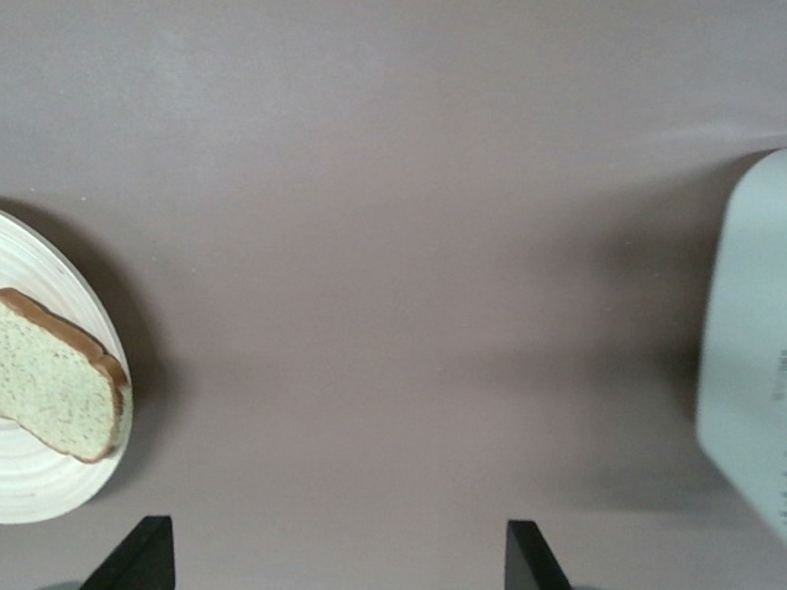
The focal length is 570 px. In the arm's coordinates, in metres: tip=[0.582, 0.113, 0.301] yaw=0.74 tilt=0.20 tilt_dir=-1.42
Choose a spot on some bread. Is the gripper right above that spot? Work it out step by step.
Bread: at (48, 378)
Where the gripper would land: (406, 295)
Gap right in the image ≈ -0.289 m
Gap up in the image ≈ -0.063 m
Image right, in the arm's axes = (cos(yaw), sin(yaw)) = (cos(0.74), sin(0.74)) = (0.738, 0.674)
Image up, in the arm's axes = (-sin(yaw), cos(yaw)) = (-0.674, 0.738)
Move = gap right * image right + gap up * image up = -0.289 * (0.738, 0.674) + (-0.063) * (-0.674, 0.738) = (-0.171, -0.241) m
Goal = tip + move = (0.582, 0.113) + (-0.171, -0.241) = (0.411, -0.128) m
Length of the move = sqrt((-0.171)^2 + (-0.241)^2) = 0.296 m
Lined up (within 0.02 m)? 0.296 >= 0.02, so no
